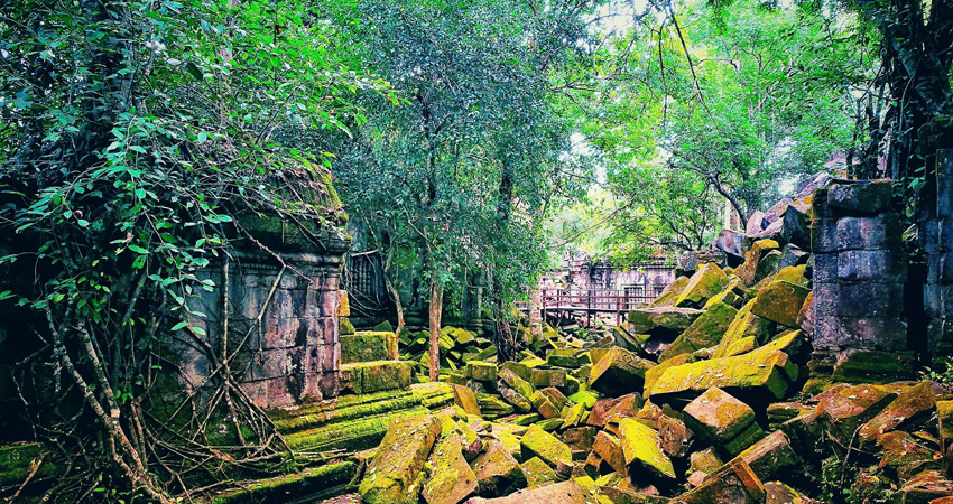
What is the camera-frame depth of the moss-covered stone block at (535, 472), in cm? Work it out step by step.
Edge pixels: (527, 484), (555, 473)
Physical span parallel to the image plane ≈ 27.2 cm
Span in pixels = √((555 - 527)² + (484 - 473)²) = 30 px
Focal length ≈ 480 px
Depth = focal length · physical span / span in pixels = 480 · 27.2 / 30 = 435.2 cm
